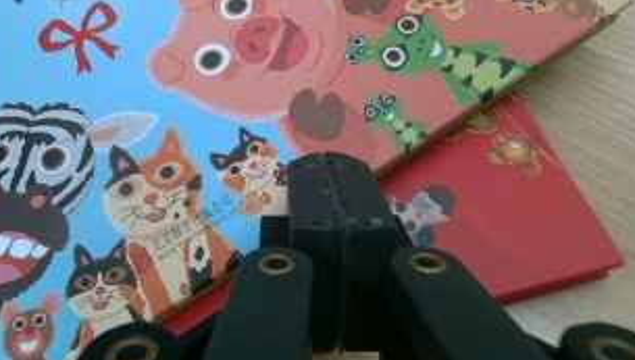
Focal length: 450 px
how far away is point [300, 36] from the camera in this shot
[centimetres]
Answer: Depth: 11.6 centimetres.
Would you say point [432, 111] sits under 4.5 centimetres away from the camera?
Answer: Nope.
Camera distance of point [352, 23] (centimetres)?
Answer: Estimated at 11.6 centimetres.
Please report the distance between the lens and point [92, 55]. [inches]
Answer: About 4.8 inches from the camera.
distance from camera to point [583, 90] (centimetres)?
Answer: It's roughly 14.0 centimetres from the lens.
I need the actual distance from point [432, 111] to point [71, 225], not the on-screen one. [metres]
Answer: That's roughly 0.083 metres.
